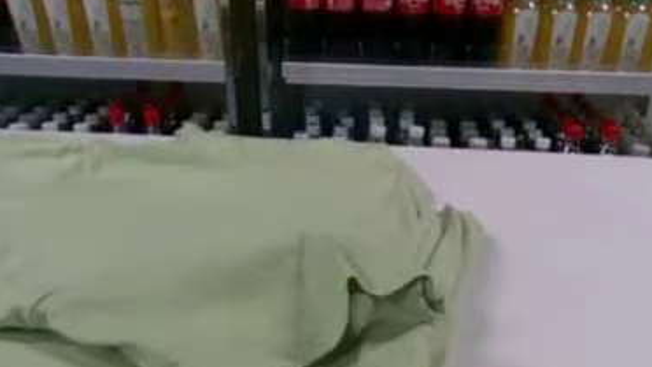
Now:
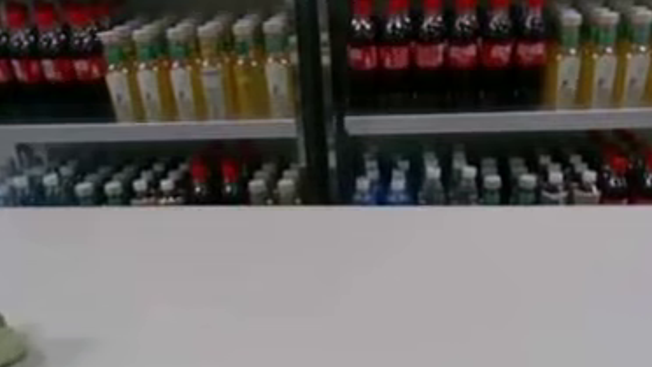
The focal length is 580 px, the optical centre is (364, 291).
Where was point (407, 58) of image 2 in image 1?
[352, 0]
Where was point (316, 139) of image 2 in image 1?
[249, 88]
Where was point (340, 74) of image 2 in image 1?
[279, 11]
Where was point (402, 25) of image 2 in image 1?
out of view
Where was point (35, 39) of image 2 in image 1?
out of view
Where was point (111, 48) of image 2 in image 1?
out of view
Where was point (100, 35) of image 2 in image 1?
out of view
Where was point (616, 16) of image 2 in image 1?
out of view
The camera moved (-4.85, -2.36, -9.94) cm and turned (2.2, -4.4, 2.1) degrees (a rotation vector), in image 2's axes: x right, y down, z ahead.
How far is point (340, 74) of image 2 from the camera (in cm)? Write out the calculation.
In image 1: (279, 11)
Lens distortion: small
Without the rotation = (279, 11) rotated by (-2.2, 4.4, -2.1) degrees = (316, 43)
Disparity in y = 43 - 74 = -31 px
Pixels from centre = 43 - 291 = -248 px
Depth = (focal length * move down - pixels from centre * move ahead) / disparity = (580 * (-2.36) - (-248) * (-9.94)) / (-31) = (-1368.8 - 2465.12) / (-31) = -3833.92 / (-31) = 123.7 cm
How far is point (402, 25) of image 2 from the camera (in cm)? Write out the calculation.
In image 1: out of view, so can't triangulate
Depth ≈ 121.5 cm
